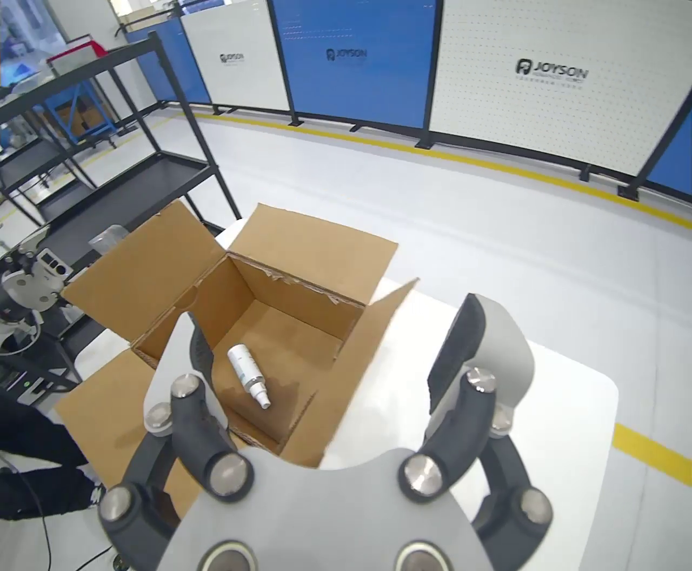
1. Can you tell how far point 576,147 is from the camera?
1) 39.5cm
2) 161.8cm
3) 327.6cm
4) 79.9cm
2
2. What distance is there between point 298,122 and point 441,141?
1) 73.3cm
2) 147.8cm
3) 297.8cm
2
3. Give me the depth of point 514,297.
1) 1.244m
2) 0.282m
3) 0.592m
1
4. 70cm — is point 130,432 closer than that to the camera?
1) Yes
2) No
1
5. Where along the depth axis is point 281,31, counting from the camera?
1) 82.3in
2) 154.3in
1
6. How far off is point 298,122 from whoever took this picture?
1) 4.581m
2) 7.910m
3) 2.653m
3
